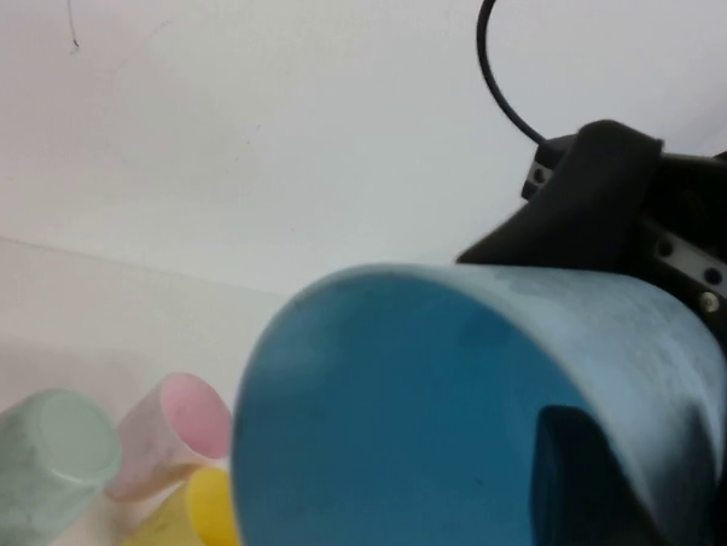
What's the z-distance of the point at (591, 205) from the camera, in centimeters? Approx. 19.7cm
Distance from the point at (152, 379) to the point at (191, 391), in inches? Approx. 4.8in
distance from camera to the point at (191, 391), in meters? Approx. 0.589m
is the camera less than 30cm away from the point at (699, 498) Yes
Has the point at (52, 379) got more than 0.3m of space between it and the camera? Yes
